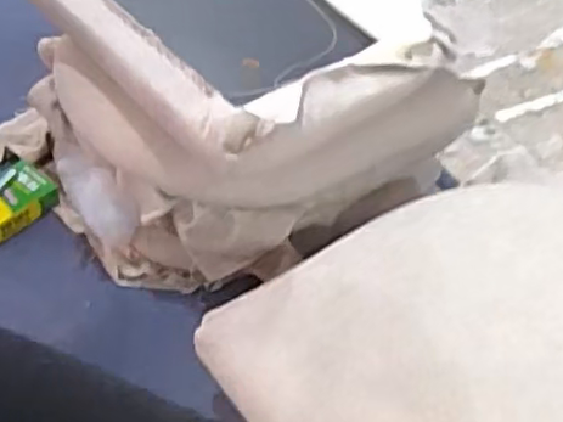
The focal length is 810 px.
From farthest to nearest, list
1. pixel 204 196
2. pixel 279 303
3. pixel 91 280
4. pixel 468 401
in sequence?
1. pixel 91 280
2. pixel 204 196
3. pixel 279 303
4. pixel 468 401

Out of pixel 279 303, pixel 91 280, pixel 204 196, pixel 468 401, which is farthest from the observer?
pixel 91 280

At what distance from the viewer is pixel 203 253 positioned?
0.942m

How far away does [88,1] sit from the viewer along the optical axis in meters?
0.938

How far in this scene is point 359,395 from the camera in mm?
714

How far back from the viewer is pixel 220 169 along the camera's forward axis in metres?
0.810

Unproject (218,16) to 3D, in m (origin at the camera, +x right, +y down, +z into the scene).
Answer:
(-0.078, -0.240, 0.974)

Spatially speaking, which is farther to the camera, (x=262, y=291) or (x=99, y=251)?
(x=99, y=251)

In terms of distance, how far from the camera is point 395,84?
907 mm

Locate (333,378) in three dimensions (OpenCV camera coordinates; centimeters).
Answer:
(4.5, 14.5, 72.2)

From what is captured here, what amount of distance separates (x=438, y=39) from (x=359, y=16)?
101 millimetres

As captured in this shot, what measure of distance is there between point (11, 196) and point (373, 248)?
0.514m

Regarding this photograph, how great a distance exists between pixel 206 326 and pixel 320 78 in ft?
0.971

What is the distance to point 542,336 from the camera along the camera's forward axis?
730mm

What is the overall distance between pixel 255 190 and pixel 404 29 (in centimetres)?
27.0

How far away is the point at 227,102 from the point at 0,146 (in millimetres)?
466

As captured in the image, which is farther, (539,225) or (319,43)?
(319,43)

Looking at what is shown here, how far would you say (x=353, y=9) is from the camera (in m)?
0.999

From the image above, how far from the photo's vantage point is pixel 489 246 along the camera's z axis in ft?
2.618

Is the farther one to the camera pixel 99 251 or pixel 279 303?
pixel 99 251

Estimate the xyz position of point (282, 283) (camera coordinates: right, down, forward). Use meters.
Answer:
(0.001, 0.070, 0.792)

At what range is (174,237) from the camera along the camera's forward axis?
1016 millimetres

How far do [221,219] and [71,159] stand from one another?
24.2 centimetres
